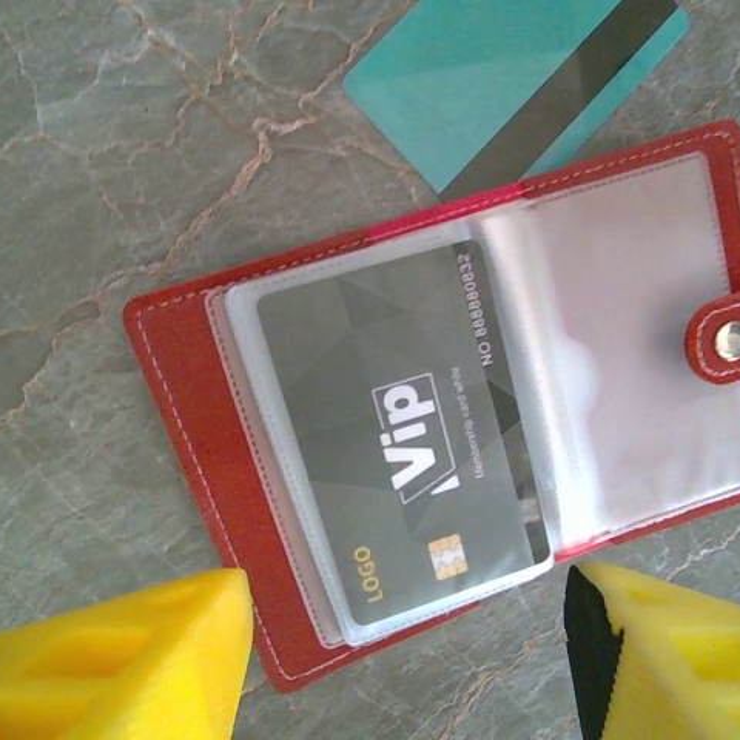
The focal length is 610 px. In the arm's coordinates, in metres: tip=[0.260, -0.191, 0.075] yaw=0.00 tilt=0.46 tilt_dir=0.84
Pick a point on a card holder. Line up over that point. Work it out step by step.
Card holder: at (193, 447)
Going straight down, the gripper lands at: (339, 493)
Offset right in the picture ≈ -0.032 m
Offset up in the picture ≈ 0.013 m
Picture right, in the arm's axes = (cos(yaw), sin(yaw)) = (cos(0.00), sin(0.00)) = (1.000, 0.000)
Picture up, in the arm's axes = (-sin(yaw), cos(yaw)) = (0.000, 1.000)
Move = offset right * picture right + offset up * picture up = -0.032 * (1.000, 0.000) + 0.013 * (0.000, 1.000) = (-0.032, 0.013) m
New position = tip + move = (0.260, -0.191) + (-0.032, 0.013) = (0.228, -0.178) m
Distance to move = sqrt((-0.032)^2 + 0.013^2) = 0.035 m
Lined up before the move (within 0.02 m)? 0.035 >= 0.02, so no
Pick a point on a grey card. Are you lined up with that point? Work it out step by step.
Grey card: at (393, 447)
Going straight down, the gripper lands at: (339, 493)
Offset right in the picture ≈ 0.013 m
Offset up in the picture ≈ 0.010 m
Picture right, in the arm's axes = (cos(yaw), sin(yaw)) = (cos(0.00), sin(0.00)) = (1.000, 0.000)
Picture up, in the arm's axes = (-sin(yaw), cos(yaw)) = (0.000, 1.000)
Move = offset right * picture right + offset up * picture up = 0.013 * (1.000, 0.000) + 0.010 * (0.000, 1.000) = (0.013, 0.010) m
New position = tip + move = (0.260, -0.191) + (0.013, 0.010) = (0.273, -0.181) m
Distance to move = sqrt(0.013^2 + 0.010^2) = 0.016 m
Lined up (within 0.02 m)? 0.016 < 0.02, so yes
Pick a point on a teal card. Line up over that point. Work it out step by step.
Teal card: at (515, 79)
Going straight down, the gripper lands at: (339, 493)
Offset right in the picture ≈ 0.050 m
Offset up in the picture ≈ 0.100 m
Picture right, in the arm's axes = (cos(yaw), sin(yaw)) = (cos(0.00), sin(0.00)) = (1.000, 0.000)
Picture up, in the arm's axes = (-sin(yaw), cos(yaw)) = (0.000, 1.000)
Move = offset right * picture right + offset up * picture up = 0.050 * (1.000, 0.000) + 0.100 * (0.000, 1.000) = (0.050, 0.100) m
New position = tip + move = (0.260, -0.191) + (0.050, 0.100) = (0.310, -0.091) m
Distance to move = sqrt(0.050^2 + 0.100^2) = 0.112 m
Lined up before the move (within 0.02 m)? 0.112 >= 0.02, so no
